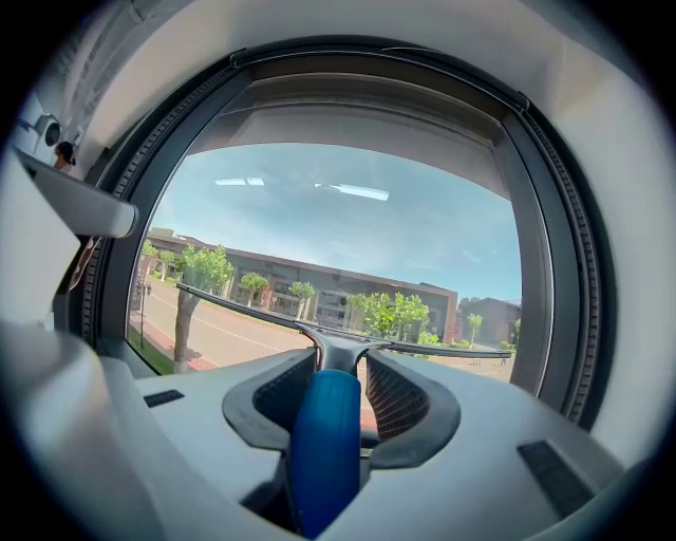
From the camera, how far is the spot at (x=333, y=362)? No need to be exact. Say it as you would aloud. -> ninety-five millimetres
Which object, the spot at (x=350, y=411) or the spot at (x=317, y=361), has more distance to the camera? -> the spot at (x=317, y=361)
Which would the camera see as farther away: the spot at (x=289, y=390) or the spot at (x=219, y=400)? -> the spot at (x=289, y=390)
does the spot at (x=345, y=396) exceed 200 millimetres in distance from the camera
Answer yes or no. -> no
